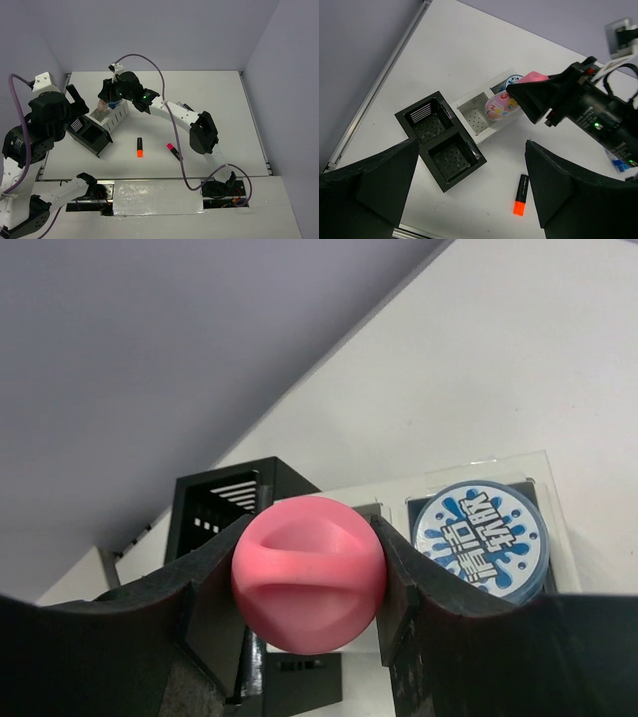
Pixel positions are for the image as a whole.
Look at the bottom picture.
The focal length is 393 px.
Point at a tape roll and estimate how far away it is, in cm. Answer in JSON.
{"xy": [479, 538], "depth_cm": 19.2}
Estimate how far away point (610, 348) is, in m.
0.362
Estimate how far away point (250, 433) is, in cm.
52.4
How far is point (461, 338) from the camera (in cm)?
43.5
